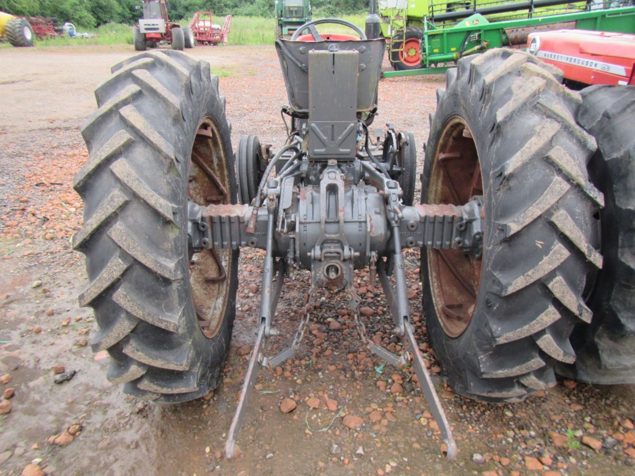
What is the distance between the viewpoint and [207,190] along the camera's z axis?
3609 mm

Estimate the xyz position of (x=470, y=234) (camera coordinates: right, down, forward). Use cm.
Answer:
(85, -2, 271)

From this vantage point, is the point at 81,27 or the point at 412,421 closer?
the point at 412,421

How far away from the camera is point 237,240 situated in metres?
2.82

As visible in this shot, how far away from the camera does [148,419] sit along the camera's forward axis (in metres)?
2.71

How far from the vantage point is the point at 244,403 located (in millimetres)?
2107

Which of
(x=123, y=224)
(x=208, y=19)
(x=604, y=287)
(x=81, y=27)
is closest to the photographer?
(x=123, y=224)

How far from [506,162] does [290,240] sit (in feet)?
3.99

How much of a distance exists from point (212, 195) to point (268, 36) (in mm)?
30444

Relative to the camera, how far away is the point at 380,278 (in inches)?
121

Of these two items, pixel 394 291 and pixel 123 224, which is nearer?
pixel 123 224

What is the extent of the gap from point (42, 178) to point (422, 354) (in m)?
5.75

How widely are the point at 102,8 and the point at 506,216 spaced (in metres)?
48.6

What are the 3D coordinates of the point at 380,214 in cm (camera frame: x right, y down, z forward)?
(37, -14, 282)

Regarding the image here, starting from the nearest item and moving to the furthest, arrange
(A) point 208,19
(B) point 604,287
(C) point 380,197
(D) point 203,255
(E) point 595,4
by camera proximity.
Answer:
1. (B) point 604,287
2. (C) point 380,197
3. (D) point 203,255
4. (E) point 595,4
5. (A) point 208,19

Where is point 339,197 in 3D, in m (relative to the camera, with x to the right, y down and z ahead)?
(0.12, -0.22, 2.67)

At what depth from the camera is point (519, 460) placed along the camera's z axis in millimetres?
2418

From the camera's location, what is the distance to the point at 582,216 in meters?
2.08

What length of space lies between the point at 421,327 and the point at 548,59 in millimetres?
3634

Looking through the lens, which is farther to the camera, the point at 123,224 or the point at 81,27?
the point at 81,27

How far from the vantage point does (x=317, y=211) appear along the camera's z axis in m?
2.73

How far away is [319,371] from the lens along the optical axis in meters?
3.05

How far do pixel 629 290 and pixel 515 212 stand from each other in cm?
80
